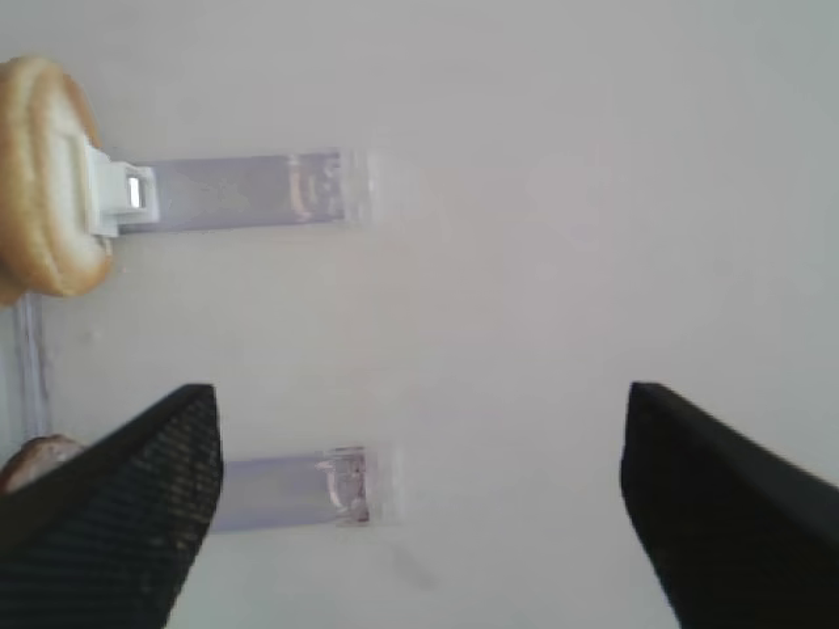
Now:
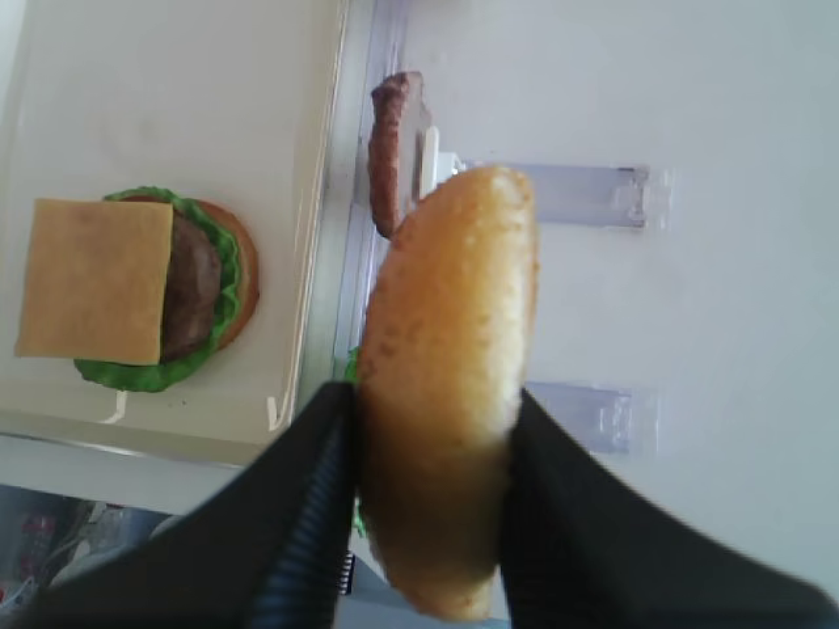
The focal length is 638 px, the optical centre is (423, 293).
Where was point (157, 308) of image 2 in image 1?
out of view
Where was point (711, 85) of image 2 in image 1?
[416, 343]
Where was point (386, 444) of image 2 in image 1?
moved
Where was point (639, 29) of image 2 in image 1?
[328, 284]
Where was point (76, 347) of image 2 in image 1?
out of view
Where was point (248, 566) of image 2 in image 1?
on the gripper
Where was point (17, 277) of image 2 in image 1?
out of view
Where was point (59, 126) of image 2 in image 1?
out of view
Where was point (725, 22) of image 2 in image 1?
[421, 268]
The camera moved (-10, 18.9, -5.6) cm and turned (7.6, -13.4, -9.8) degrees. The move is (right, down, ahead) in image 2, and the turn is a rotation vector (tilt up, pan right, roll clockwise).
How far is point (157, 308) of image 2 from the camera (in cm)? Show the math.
Match in image 1: out of view, so can't triangulate
Estimated depth ≈ 34.8 cm
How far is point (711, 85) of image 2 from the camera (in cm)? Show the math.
Match in image 1: (416, 343)
Lens distortion: small
With the camera's turn undone = (416, 343) rotated by (-7.6, 13.4, 9.8) degrees = (552, 443)
Parallax in y = 443 - 85 = 358 px
Pixels from centre = 443 - 293 = 150 px
Depth = (focal length * move down - pixels from centre * move ahead) / parallax = (638 * 18.9 - 150 * (-5.6)) / 358 = (12058.2 - (-840)) / 358 = 12898.2 / 358 = 36.0 cm
